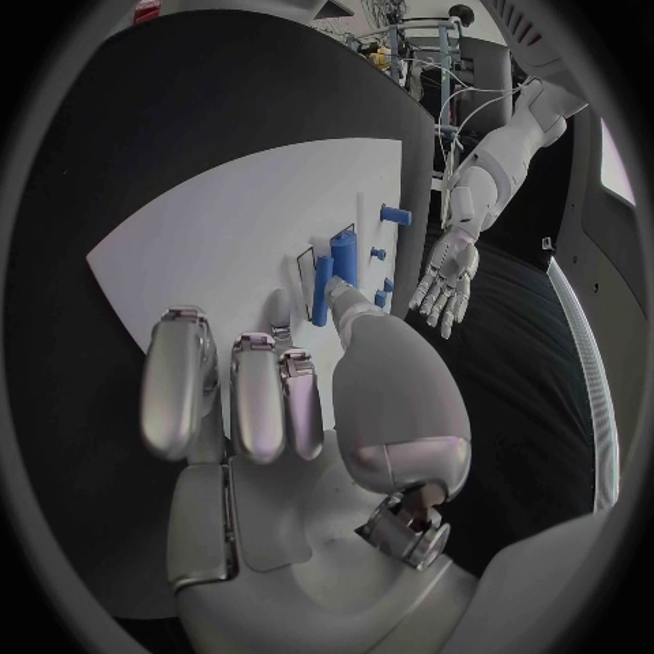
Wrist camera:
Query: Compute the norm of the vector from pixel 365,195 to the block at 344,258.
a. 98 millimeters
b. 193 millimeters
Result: a
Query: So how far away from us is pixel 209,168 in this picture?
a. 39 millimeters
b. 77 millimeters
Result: b
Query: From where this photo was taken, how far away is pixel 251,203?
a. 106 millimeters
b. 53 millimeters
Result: a
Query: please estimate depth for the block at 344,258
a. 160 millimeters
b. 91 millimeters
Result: a
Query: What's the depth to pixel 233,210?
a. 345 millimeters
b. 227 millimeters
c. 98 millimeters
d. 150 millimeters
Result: c
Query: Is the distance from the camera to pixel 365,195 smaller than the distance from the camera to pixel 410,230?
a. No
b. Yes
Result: b
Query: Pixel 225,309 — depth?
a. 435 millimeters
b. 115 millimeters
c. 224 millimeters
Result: b
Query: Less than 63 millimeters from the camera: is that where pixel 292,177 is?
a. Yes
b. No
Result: b
